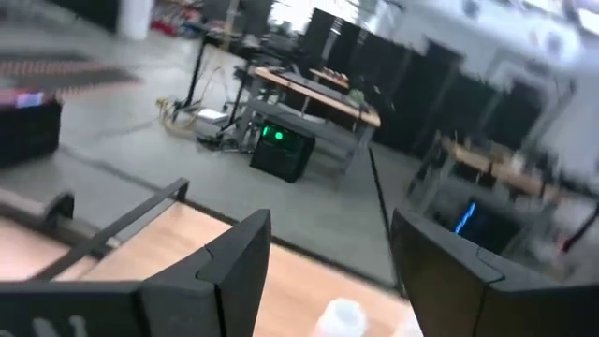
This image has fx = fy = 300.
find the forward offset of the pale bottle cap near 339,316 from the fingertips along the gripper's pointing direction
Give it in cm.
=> Approximately 11.0 centimetres
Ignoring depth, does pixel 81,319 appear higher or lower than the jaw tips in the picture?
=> Lower
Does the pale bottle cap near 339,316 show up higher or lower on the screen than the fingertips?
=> Lower
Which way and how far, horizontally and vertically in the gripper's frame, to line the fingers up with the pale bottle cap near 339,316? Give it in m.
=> Right by 0.020 metres; down by 0.161 metres
